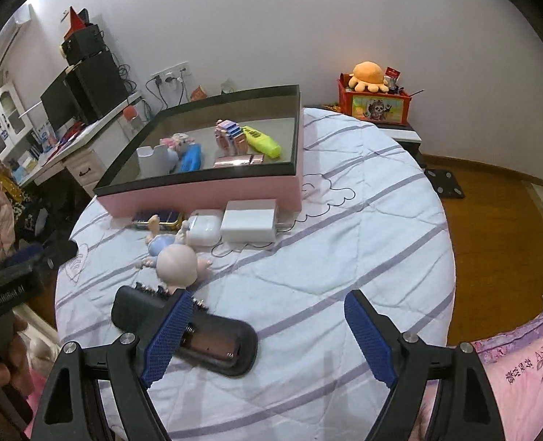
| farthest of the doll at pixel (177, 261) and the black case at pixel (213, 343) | the doll |
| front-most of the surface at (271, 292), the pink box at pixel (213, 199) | the surface at (271, 292) |
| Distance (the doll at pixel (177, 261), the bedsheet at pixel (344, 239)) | 150 mm |
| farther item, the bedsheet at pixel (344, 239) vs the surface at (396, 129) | the surface at (396, 129) |
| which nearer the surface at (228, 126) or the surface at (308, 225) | the surface at (308, 225) |
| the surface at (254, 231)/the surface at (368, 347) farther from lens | the surface at (254, 231) |
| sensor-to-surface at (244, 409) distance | 117 mm |
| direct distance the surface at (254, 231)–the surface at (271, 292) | 56 mm |
